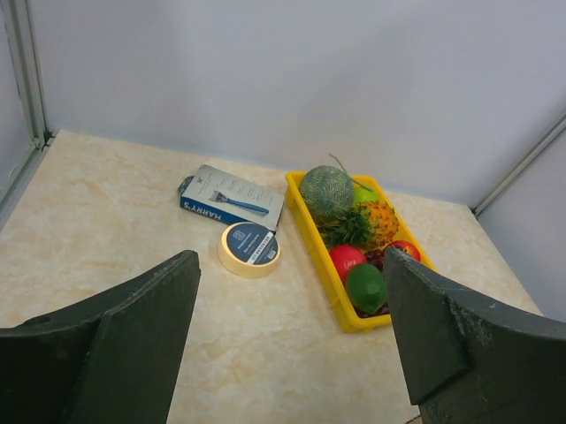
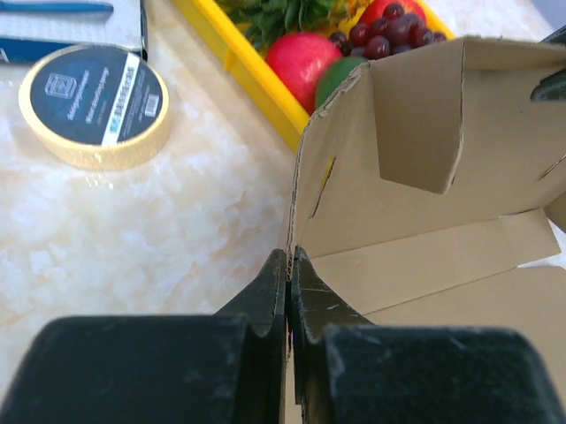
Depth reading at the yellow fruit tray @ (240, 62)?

32.8cm

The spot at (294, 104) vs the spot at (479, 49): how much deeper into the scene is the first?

16.1cm

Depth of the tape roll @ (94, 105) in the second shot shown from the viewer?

26.7cm

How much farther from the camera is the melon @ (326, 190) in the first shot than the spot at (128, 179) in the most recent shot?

40.1cm

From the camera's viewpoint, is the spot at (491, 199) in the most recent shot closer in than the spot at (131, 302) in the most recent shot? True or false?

false

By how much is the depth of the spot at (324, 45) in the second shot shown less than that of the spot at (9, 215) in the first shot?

24.7cm

